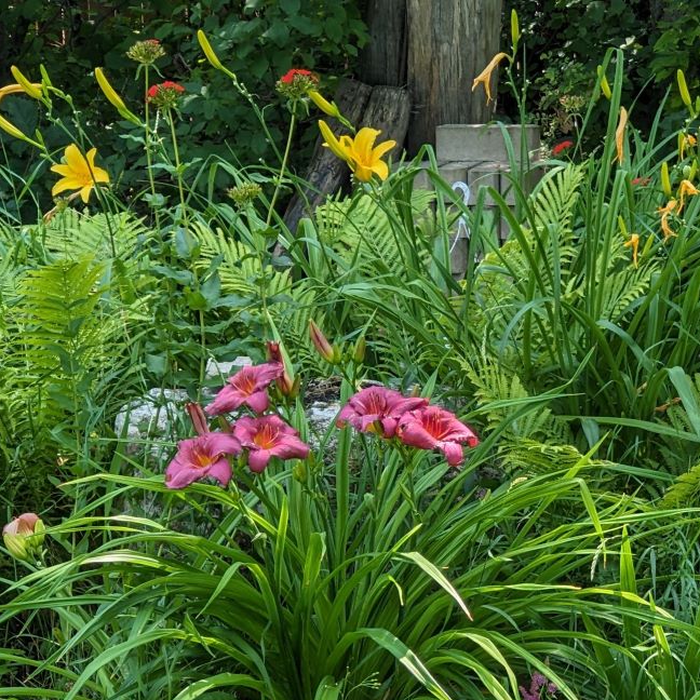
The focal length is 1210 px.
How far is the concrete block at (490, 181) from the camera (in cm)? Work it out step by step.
Edge pixels: (487, 162), (487, 207)
True span ≈ 15.7 cm
Apparent span = 207 - 162 = 45 px
Depth = focal length * true span / apparent span = 1210 * 15.7 / 45 = 422.2 cm
